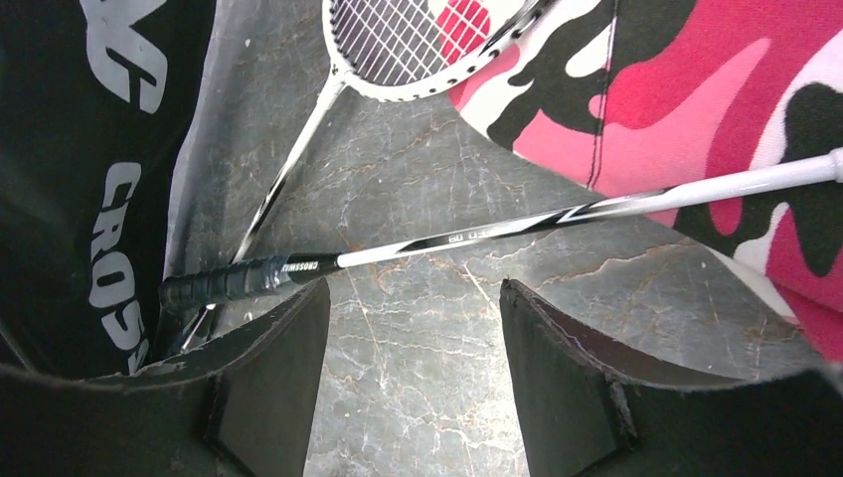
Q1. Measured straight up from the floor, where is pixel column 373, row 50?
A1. Its height is 2.4cm.

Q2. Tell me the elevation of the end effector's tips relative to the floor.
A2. The drop is 7.3cm.

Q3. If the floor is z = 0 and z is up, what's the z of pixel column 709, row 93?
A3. It's 3.6cm up.

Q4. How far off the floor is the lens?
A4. It's 19.1cm up.

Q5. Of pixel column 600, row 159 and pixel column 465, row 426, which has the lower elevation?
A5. Pixel column 465, row 426 is lower.

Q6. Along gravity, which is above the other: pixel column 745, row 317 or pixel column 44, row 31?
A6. It's pixel column 44, row 31.

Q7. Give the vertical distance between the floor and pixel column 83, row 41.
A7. Its height is 11.6cm.

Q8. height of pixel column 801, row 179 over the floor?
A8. Its height is 3.8cm.

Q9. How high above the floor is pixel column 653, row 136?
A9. It's 3.3cm up.

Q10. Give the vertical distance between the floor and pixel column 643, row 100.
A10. Its height is 3.5cm.

